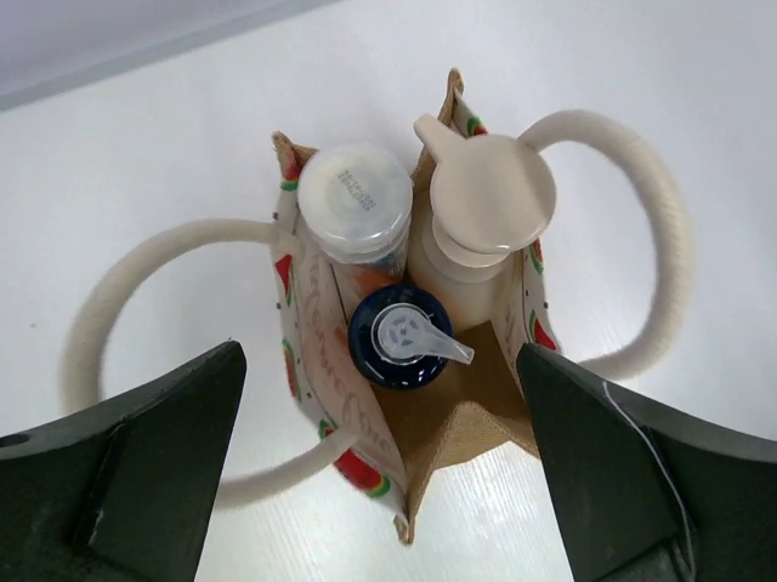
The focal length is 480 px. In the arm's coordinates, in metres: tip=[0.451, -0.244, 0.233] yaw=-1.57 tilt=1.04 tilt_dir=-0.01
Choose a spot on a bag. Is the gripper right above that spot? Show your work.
Bag: at (470, 409)
Going straight down, the gripper lands at: (379, 364)
Offset right in the picture ≈ 0.043 m
Offset up in the picture ≈ -0.021 m
Picture right, in the arm's axes = (cos(yaw), sin(yaw)) = (cos(-1.57), sin(-1.57)) = (0.001, -1.000)
Picture up, in the arm's axes = (-sin(yaw), cos(yaw)) = (1.000, 0.001)
Move = offset right × picture right + offset up × picture up = 0.043 × (0.001, -1.000) + (-0.021) × (1.000, 0.001) = (-0.021, -0.043) m
New position = tip + move = (0.451, -0.244) + (-0.021, -0.043) = (0.430, -0.287) m
Length of the move = √((-0.021)² + (-0.043)²) = 0.048 m
Lined up (within 0.02 m)? 0.048 ≥ 0.02, so no
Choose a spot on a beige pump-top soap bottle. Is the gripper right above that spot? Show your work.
Beige pump-top soap bottle: at (492, 190)
Going straight down, the gripper lands at: (379, 364)
Offset right in the picture ≈ 0.040 m
Offset up in the picture ≈ 0.063 m
Picture right, in the arm's axes = (cos(yaw), sin(yaw)) = (cos(-1.57), sin(-1.57)) = (0.001, -1.000)
Picture up, in the arm's axes = (-sin(yaw), cos(yaw)) = (1.000, 0.001)
Move = offset right × picture right + offset up × picture up = 0.040 × (0.001, -1.000) + 0.063 × (1.000, 0.001) = (0.063, -0.040) m
New position = tip + move = (0.451, -0.244) + (0.063, -0.040) = (0.514, -0.284) m
Length of the move = √(0.063² + (-0.040)²) = 0.075 m
Lined up (within 0.02 m)? 0.075 ≥ 0.02, so no
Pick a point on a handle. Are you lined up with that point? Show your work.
Handle: at (627, 150)
Going straight down, the gripper lands at: (379, 364)
Offset right in the picture ≈ 0.066 m
Offset up in the picture ≈ 0.057 m
Picture right, in the arm's axes = (cos(yaw), sin(yaw)) = (cos(-1.57), sin(-1.57)) = (0.001, -1.000)
Picture up, in the arm's axes = (-sin(yaw), cos(yaw)) = (1.000, 0.001)
Move = offset right × picture right + offset up × picture up = 0.066 × (0.001, -1.000) + 0.057 × (1.000, 0.001) = (0.057, -0.066) m
New position = tip + move = (0.451, -0.244) + (0.057, -0.066) = (0.508, -0.310) m
Length of the move = √(0.057² + (-0.066)²) = 0.087 m
Lined up (within 0.02 m)? 0.087 ≥ 0.02, so no
